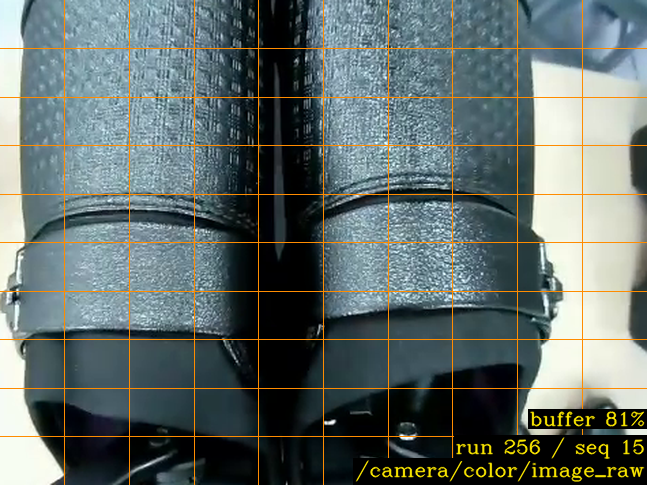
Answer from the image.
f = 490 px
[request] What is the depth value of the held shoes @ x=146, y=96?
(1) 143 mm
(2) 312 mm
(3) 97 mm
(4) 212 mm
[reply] (3)
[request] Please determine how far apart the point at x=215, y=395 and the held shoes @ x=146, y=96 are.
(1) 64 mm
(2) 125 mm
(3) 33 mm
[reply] (1)
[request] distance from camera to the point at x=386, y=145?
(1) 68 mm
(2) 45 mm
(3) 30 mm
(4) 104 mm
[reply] (4)
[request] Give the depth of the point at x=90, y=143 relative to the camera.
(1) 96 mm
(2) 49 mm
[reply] (1)
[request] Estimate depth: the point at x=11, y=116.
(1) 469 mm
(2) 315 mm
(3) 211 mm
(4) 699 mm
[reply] (2)
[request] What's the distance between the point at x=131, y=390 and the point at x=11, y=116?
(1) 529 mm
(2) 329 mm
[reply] (2)
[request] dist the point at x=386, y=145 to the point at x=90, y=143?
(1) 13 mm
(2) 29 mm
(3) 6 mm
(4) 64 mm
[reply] (4)
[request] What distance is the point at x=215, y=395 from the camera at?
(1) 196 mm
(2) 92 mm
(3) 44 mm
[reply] (2)
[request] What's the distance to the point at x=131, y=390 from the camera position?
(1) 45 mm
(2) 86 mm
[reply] (2)
